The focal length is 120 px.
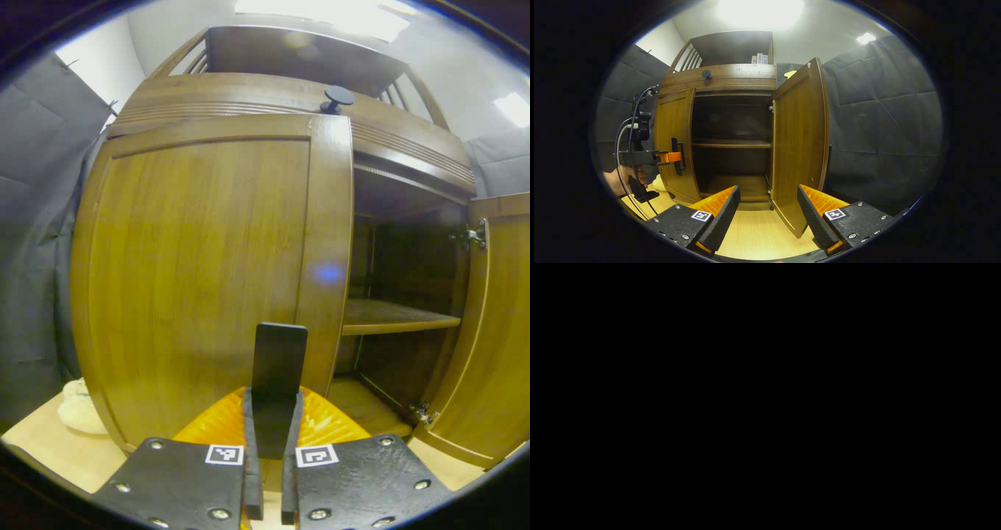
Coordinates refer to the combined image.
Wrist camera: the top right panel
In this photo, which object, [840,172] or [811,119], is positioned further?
[840,172]

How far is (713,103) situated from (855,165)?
997mm

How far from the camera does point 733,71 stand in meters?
0.423

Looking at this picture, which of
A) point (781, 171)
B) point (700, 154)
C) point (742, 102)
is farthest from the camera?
point (700, 154)

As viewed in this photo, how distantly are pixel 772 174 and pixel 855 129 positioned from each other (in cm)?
65.1

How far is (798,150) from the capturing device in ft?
0.878

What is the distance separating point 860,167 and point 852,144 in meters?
0.191

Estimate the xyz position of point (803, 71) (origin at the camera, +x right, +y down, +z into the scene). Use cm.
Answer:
(8.1, -16.0, 22.1)

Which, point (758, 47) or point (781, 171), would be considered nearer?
point (781, 171)

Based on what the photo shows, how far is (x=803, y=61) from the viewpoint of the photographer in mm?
1246

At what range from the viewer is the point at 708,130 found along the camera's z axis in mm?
760

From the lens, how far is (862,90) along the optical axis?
574mm

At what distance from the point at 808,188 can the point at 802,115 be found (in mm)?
175

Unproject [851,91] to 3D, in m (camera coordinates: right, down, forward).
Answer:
(0.636, -0.366, 0.672)

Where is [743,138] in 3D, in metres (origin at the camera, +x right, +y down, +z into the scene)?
(-0.171, 0.031, 0.798)

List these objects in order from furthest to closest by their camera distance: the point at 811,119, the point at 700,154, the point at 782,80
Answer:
the point at 782,80 > the point at 700,154 > the point at 811,119

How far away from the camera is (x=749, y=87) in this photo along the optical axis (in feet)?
1.410

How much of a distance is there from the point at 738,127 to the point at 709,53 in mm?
768

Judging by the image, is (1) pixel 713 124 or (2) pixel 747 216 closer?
(2) pixel 747 216

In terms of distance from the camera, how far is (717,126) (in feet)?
2.521

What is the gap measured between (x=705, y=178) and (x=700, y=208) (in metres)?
0.701

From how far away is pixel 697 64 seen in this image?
65.3 centimetres

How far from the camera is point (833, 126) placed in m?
0.858
